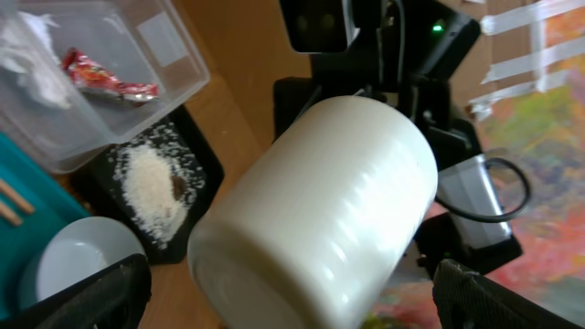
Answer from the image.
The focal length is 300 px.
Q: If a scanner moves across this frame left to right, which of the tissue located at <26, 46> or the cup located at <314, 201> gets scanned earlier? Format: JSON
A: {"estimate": "the tissue"}
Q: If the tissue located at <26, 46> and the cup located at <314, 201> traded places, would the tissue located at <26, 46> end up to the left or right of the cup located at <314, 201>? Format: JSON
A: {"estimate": "right"}
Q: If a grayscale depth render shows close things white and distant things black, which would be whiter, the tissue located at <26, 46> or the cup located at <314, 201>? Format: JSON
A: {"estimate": "the cup"}
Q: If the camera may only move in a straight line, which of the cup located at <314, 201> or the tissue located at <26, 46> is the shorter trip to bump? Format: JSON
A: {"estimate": "the cup"}
